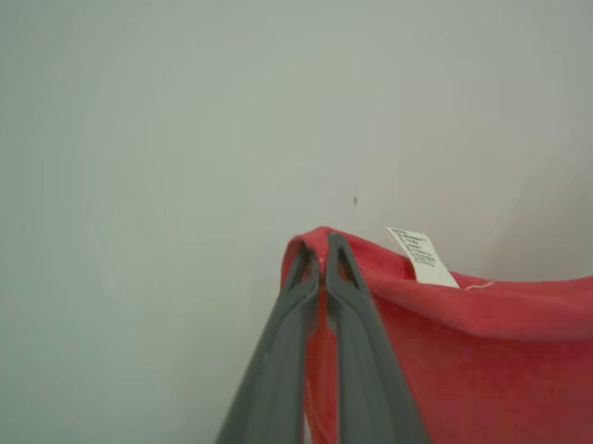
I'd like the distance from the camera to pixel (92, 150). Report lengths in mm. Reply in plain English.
It's about 214 millimetres away.
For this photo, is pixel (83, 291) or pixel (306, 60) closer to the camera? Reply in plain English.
It's pixel (306, 60).
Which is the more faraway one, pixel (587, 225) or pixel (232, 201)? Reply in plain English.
Pixel (587, 225) is further away.
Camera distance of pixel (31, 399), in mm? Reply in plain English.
About 273 millimetres from the camera.
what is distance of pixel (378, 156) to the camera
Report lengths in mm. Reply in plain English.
Roughly 245 millimetres.
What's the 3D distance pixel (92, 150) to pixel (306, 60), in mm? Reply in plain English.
Looks like 159 millimetres.
